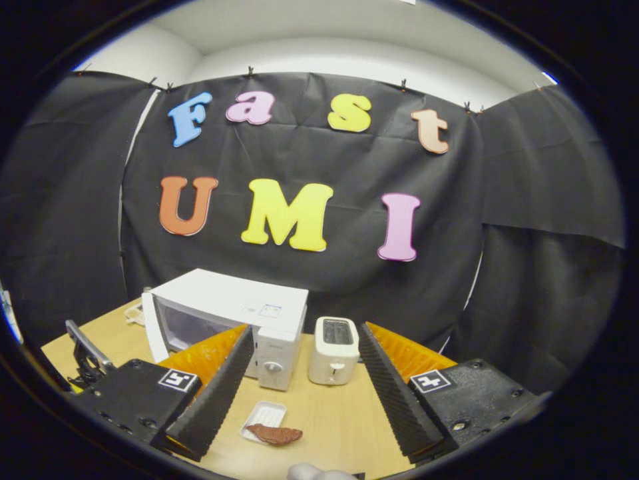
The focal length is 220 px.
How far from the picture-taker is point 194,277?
2.051 feet

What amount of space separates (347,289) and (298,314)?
40.1cm

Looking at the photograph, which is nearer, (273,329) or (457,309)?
(273,329)

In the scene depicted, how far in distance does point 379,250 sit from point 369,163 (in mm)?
414

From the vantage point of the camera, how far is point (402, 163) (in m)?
0.828

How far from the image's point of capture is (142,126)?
76.4 centimetres

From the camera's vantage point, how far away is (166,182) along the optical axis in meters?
0.825

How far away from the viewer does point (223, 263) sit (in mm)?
864

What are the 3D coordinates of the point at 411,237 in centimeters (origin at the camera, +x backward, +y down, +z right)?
(-84.5, -1.6, 38.8)

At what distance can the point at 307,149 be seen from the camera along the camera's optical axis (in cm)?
84.0

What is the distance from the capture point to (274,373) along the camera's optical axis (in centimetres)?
40.6

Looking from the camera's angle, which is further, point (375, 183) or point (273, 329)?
point (375, 183)

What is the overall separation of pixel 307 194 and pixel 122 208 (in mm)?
1077

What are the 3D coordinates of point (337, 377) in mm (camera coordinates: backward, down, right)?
(-473, 424, 60)

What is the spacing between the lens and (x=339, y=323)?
647 mm

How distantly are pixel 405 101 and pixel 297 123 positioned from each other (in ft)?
1.898

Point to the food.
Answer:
(275, 435)

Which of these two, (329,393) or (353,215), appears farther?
(353,215)
